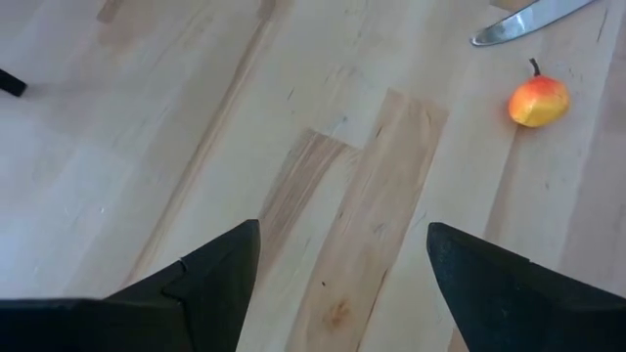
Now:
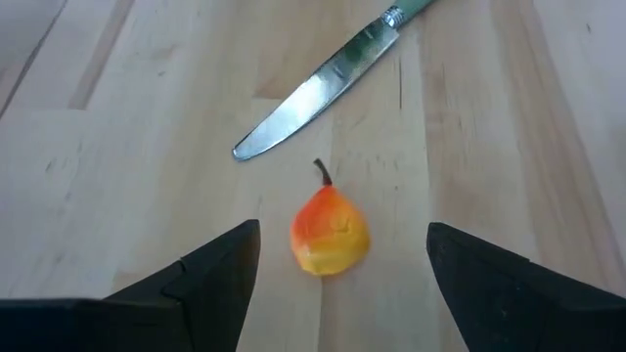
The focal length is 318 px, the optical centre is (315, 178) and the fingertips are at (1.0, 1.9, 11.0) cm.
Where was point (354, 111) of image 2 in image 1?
[562, 35]
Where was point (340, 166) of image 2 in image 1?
[544, 68]
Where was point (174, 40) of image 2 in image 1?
out of view
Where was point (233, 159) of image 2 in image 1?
[470, 44]
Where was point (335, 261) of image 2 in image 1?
[544, 116]
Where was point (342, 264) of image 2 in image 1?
[545, 119]
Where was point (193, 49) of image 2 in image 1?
out of view
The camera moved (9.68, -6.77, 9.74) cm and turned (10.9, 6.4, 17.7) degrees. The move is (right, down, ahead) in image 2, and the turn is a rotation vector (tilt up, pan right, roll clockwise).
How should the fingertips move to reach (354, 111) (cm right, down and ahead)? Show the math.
Match in image 1: (562, 35)
Lens distortion: small
With the camera's turn undone = (562, 35) rotated by (-10.9, -6.4, -17.7) degrees = (456, 56)
Parallax in x = 456 - 354 = 102 px
Pixels from centre = 456 - 315 = 141 px
Depth = (focal length · move right - pixels from centre · move ahead) / parallax = (318 · 9.68 - 141 · 9.74) / 102 = (3078.24 - 1373.34) / 102 = 1704.9 / 102 = 16.7 cm
Right of the camera = (x - centre x) · depth / focal length = (354 - 315) · 16.7 / 318 = 2.0 cm
Down from the camera = (y - centre y) · depth / focal length = (111 - 178) · 16.7 / 318 = -3.5 cm
Offset = (right, down, depth) - fingertips = (2.0, -3.5, 16.7) - (1.0, 1.9, 11.0) = (1.0, -5.4, 5.7) cm
Between the fingers? no
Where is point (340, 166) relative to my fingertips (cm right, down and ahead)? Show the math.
Match in image 1: (544, 68)
Lens distortion: small
With the camera's turn undone = (544, 68) rotated by (-10.9, -6.4, -17.7) degrees = (454, 85)
Parallax in x = 454 - 340 = 114 px
Pixels from centre = 454 - 315 = 139 px
Depth = (focal length · move right - pixels from centre · move ahead) / parallax = (318 · 9.68 - 139 · 9.74) / 114 = (3078.24 - 1353.86) / 114 = 1724.38 / 114 = 15.1 cm
Right of the camera = (x - centre x) · depth / focal length = (340 - 315) · 15.1 / 318 = 1.2 cm
Down from the camera = (y - centre y) · depth / focal length = (166 - 178) · 15.1 / 318 = -0.6 cm
Offset = (right, down, depth) - fingertips = (1.2, -0.6, 15.1) - (1.0, 1.9, 11.0) = (0.2, -2.5, 4.1) cm
Between the fingers? no
